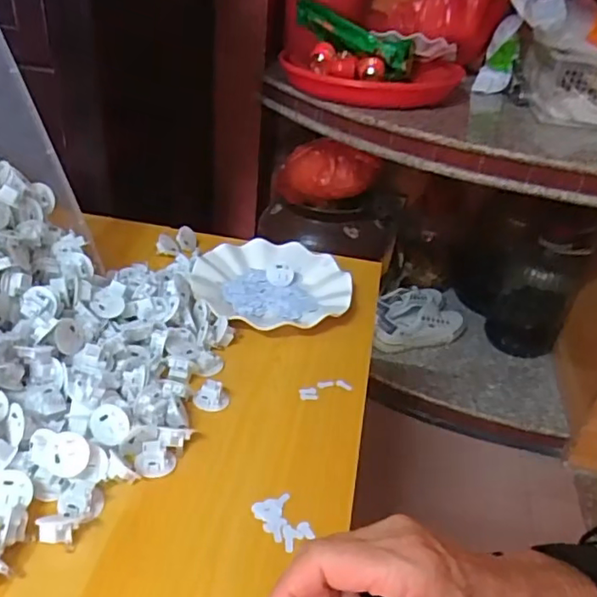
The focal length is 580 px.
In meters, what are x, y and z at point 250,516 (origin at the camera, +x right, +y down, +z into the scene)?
(-0.037, 0.166, 0.425)

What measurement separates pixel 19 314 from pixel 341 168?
861mm

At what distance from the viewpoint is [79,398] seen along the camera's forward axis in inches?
18.06

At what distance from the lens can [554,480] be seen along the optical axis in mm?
1170

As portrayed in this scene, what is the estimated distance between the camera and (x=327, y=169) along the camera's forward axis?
4.118ft

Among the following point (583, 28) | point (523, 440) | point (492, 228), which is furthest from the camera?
point (492, 228)

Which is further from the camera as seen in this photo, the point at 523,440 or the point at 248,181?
the point at 248,181

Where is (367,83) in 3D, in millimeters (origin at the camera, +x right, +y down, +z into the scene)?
(116, -366, 1030)

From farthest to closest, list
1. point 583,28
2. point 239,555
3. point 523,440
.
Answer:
point 523,440
point 583,28
point 239,555

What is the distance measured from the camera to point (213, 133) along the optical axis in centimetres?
150.6

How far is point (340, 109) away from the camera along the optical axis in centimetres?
107.7

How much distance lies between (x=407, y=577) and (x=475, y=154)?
821 millimetres

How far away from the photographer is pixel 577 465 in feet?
3.832

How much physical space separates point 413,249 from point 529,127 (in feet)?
1.610

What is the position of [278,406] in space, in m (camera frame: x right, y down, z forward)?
(-0.020, 0.104, 0.545)

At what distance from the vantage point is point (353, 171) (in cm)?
123.5

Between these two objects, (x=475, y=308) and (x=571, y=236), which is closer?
(x=571, y=236)

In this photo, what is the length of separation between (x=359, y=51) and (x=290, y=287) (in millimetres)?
652

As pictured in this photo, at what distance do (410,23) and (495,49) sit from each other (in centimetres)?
17.5

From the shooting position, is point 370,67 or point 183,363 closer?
point 183,363

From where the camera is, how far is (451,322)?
139.7 centimetres

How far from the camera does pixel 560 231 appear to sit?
4.255ft

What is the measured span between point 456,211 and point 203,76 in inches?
25.34
